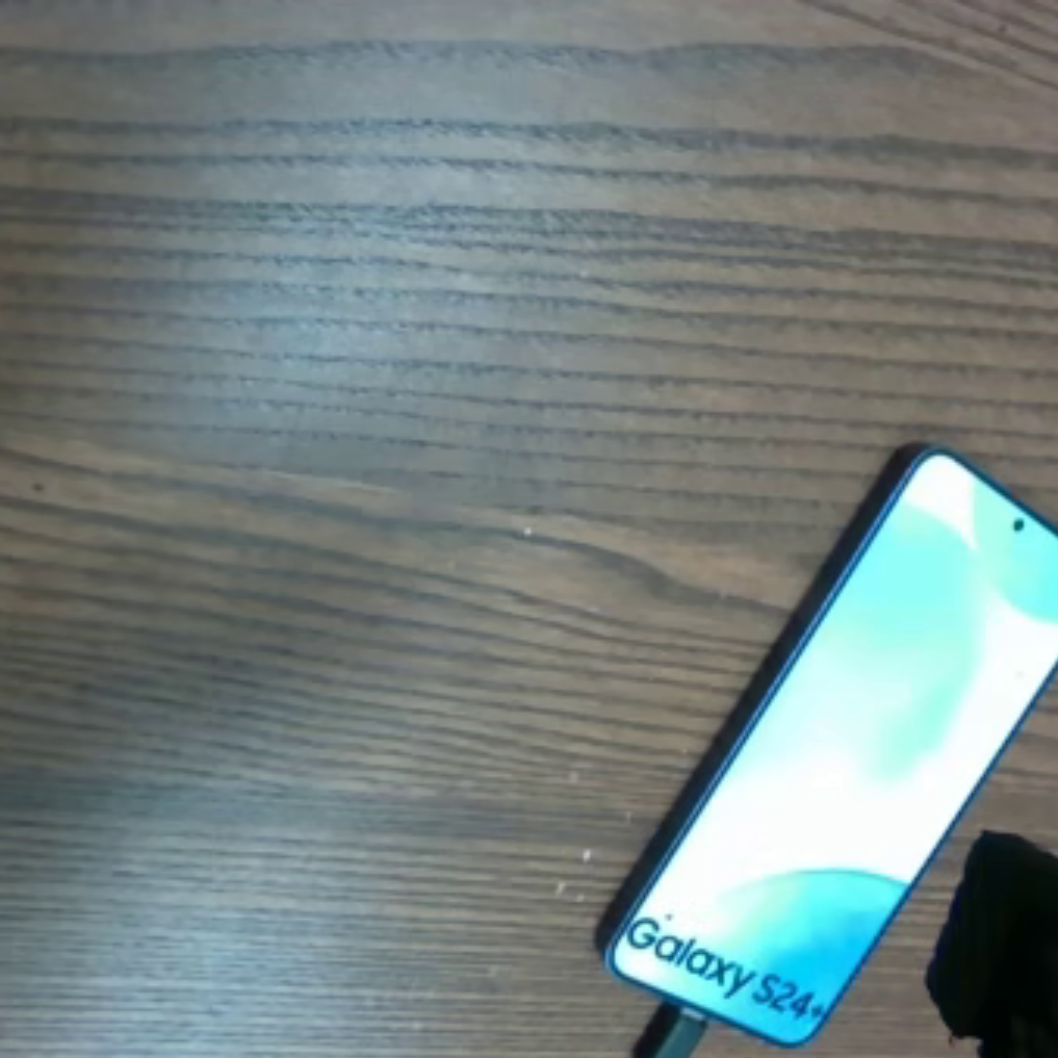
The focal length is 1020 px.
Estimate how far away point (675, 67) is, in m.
0.22
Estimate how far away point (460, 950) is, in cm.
25.7
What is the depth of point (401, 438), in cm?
22.1
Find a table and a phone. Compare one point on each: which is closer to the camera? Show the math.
Table: pixel (39, 372), depth ≈ 20.0 cm
Phone: pixel (862, 766), depth ≈ 26.2 cm
Comparison: 20.0 < 26.2
Answer: table
